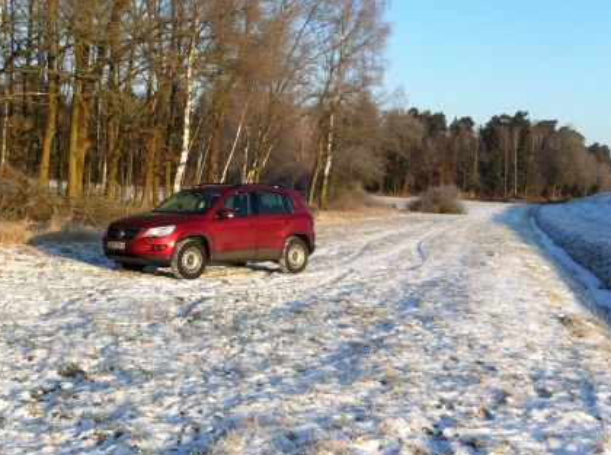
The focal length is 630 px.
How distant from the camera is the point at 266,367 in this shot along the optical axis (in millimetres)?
7077

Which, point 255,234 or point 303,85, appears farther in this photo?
point 303,85

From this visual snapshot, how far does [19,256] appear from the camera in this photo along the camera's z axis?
13.1 metres

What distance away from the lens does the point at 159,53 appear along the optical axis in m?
18.7

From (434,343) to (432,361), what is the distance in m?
0.76

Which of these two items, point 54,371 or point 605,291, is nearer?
point 54,371

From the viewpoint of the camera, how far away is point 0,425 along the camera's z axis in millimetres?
5145

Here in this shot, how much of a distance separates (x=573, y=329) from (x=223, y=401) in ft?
20.2

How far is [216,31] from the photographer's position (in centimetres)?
1990

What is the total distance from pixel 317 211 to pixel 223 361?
94.9 feet

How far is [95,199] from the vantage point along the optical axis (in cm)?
1906

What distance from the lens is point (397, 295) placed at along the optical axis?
455 inches

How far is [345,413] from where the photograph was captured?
5859 millimetres

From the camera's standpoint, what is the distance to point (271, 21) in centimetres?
2315

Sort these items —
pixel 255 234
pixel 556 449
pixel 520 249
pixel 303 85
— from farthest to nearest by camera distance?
pixel 303 85, pixel 520 249, pixel 255 234, pixel 556 449

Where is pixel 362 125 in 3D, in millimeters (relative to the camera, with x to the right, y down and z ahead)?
(3269, -5873, 36381)

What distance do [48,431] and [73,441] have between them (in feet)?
1.02

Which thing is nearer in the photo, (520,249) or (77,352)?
(77,352)

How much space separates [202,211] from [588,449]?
8.43m

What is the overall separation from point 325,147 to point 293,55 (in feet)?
32.4

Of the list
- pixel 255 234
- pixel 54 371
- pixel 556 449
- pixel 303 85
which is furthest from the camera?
pixel 303 85

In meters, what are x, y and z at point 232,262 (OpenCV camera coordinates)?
(-1.50, 0.70, 12.81)

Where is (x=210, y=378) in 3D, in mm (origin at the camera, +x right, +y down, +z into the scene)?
(-994, 1562, 6596)
